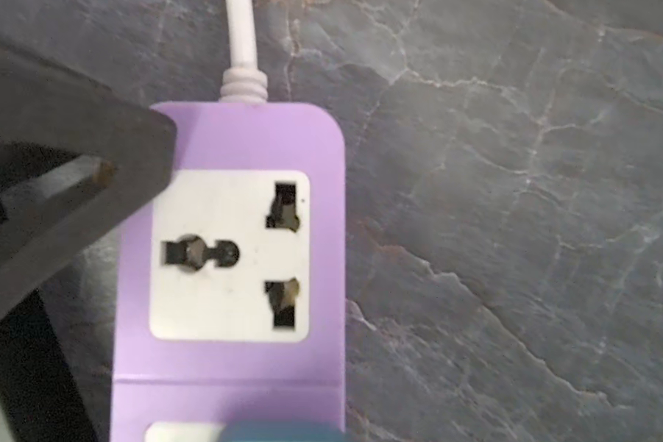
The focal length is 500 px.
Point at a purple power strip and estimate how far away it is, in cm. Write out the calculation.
Location: (177, 382)
Edge pixels: (114, 337), (343, 345)
Apparent size = √((343 - 114)² + (345 - 337)²) = 229 px
Physical size ≈ 4.8 cm
Depth = focal length × physical size / apparent size = 500 × 4.8 / 229 = 10.5 cm
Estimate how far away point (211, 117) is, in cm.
10.8
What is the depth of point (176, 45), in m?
0.141
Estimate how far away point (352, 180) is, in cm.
13.8
